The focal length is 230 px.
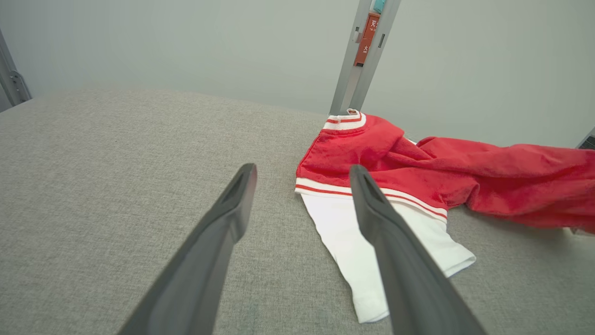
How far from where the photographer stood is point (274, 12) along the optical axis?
569 mm

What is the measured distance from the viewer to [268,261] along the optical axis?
7.23 inches

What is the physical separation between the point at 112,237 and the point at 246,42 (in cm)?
58.8

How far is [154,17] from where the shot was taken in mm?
565

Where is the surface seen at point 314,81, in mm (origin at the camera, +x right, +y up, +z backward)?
(50, 260, -682)

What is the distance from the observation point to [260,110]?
15.59 inches

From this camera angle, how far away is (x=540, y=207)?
232 mm

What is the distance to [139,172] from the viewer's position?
227mm

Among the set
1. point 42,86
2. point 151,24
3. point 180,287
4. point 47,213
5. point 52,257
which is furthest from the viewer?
point 42,86

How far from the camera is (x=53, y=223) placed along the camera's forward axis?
6.82 inches

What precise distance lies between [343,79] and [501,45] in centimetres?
46.0

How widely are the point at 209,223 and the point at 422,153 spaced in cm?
26.5

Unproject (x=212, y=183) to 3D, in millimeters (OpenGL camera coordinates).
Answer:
(-85, -16, -232)

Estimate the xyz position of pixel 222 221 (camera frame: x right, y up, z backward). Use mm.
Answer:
(-24, -17, -75)

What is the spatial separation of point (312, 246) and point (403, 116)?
0.692 meters

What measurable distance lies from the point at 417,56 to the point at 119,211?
2.478 feet

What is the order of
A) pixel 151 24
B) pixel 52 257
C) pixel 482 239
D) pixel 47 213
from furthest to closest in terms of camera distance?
pixel 151 24
pixel 482 239
pixel 47 213
pixel 52 257

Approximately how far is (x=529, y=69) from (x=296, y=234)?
3.063ft

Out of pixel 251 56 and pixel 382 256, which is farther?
pixel 251 56

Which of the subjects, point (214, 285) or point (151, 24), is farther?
point (151, 24)

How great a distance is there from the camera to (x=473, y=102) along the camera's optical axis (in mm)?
733

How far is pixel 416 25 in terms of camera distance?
1.940ft

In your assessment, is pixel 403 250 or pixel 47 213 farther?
pixel 47 213
